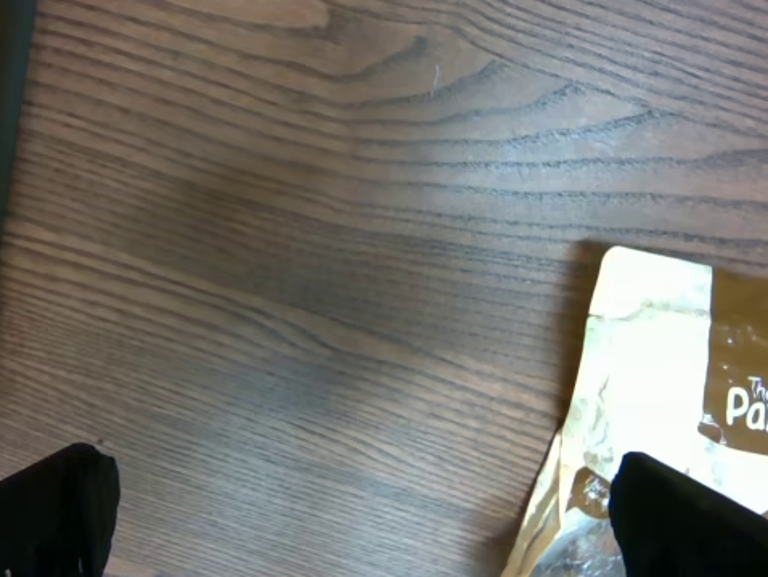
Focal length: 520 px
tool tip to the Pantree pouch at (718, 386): 17 centimeters
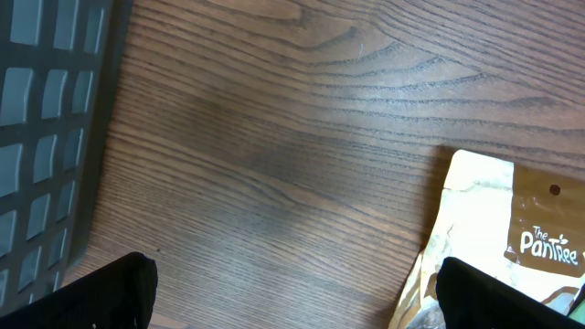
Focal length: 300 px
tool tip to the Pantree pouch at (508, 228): 17 centimeters
